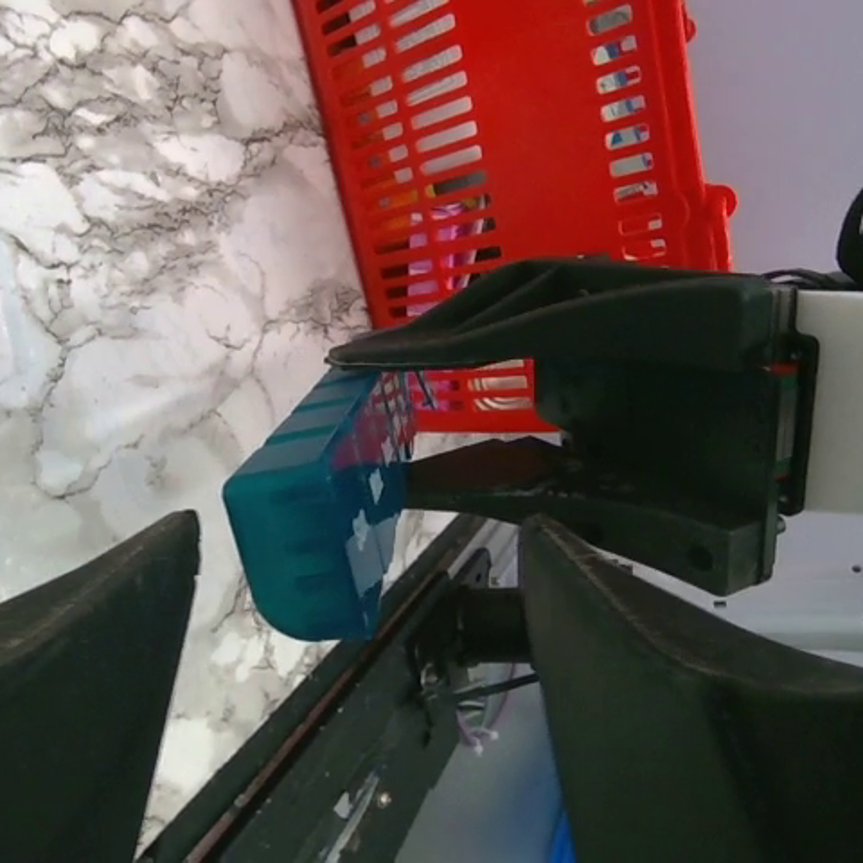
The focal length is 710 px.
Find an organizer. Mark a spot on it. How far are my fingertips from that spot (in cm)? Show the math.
Where the fingertips would meet: at (355, 529), depth ≈ 14.9 cm
Organizer: at (502, 133), depth ≈ 43.5 cm
Ahead = object depth − fingertip depth = 43.5 − 14.9 = 28.6 cm
Right of the fingertips ≈ 7.9 cm
Down from the fingertips ≈ -20.9 cm
Straight-line distance = √(ahead² + right² + down²) = √(28.6² + 7.9² + (-20.9)²) = 36.3 cm
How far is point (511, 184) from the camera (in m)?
0.443
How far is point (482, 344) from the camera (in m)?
0.202
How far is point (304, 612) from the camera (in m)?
0.141
